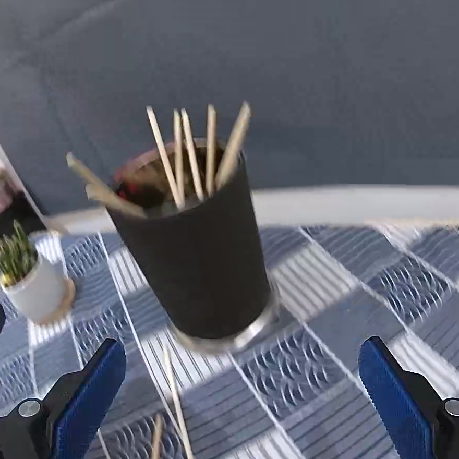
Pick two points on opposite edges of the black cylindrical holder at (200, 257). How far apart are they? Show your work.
Physical size ≈ 9.2 cm
Edge pixels: (147, 281), (259, 239)
Apparent size = √((259 − 147)² + (281 − 239)²) = 120 px
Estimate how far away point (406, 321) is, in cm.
26.7
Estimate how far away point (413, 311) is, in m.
0.271
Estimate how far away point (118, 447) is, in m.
0.235
